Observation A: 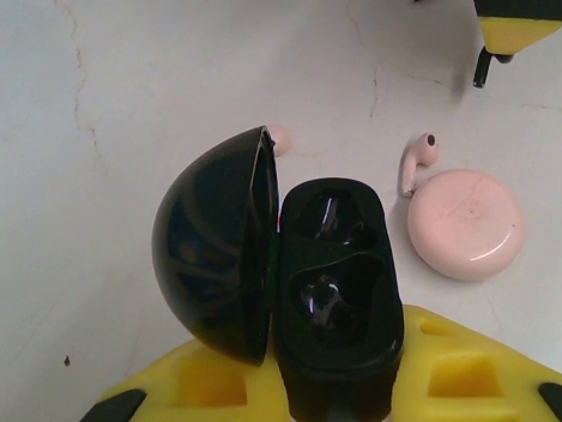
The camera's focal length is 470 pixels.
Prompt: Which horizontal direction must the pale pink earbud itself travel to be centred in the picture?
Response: left

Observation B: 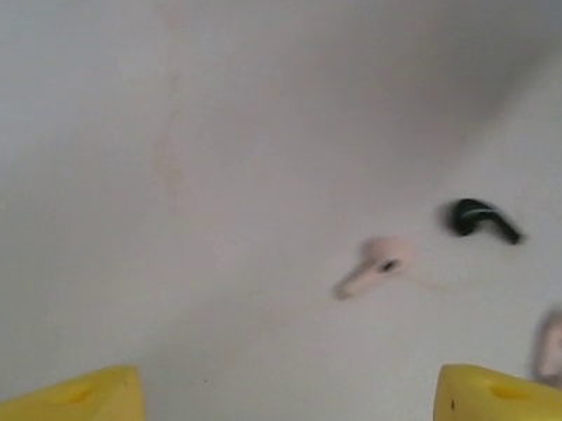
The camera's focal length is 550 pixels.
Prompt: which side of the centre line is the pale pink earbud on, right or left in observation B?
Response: right

